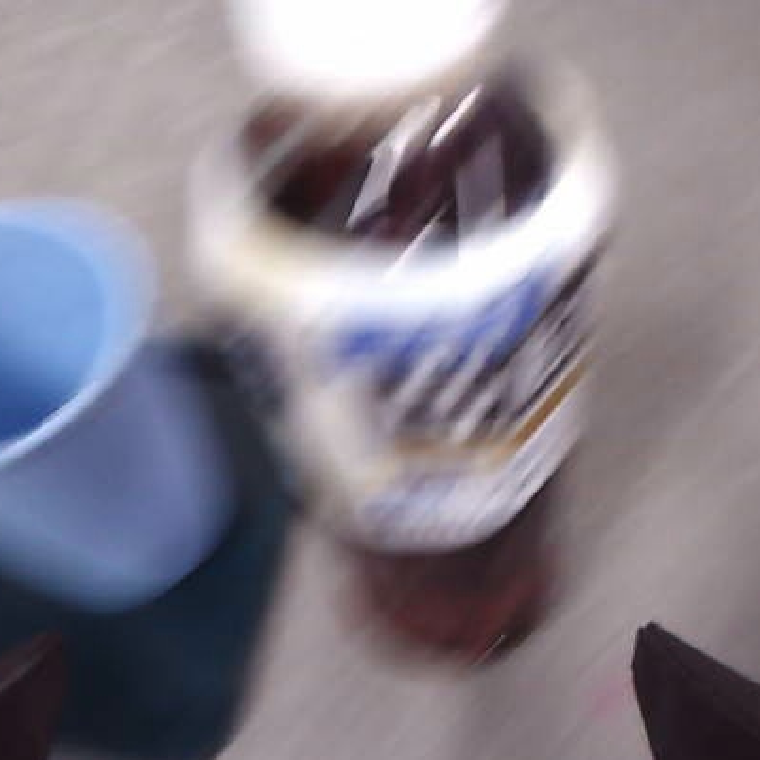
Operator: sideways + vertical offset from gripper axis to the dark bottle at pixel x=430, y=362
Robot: 0.010 meters right / 0.040 meters up
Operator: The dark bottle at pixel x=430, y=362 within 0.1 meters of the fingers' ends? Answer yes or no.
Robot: yes
